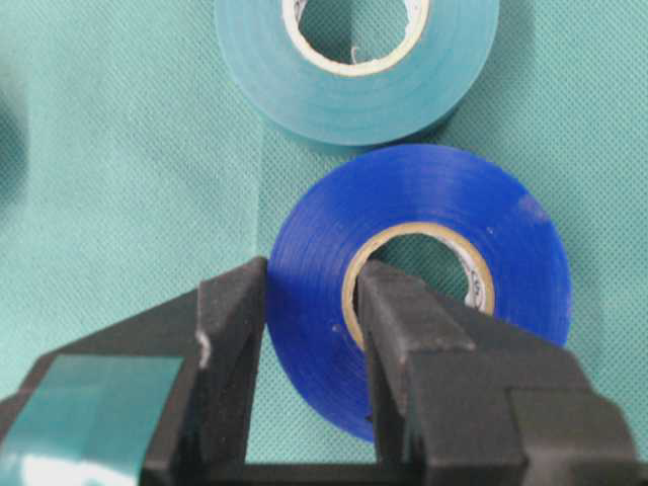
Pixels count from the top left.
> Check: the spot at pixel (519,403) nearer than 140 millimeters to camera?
yes
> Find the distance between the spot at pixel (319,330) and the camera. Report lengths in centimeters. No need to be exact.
15
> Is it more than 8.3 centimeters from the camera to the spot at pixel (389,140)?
yes
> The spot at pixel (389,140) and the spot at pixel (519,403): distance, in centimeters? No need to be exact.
10
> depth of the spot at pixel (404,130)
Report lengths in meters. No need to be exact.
0.16
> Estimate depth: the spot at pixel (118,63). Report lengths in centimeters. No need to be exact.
19
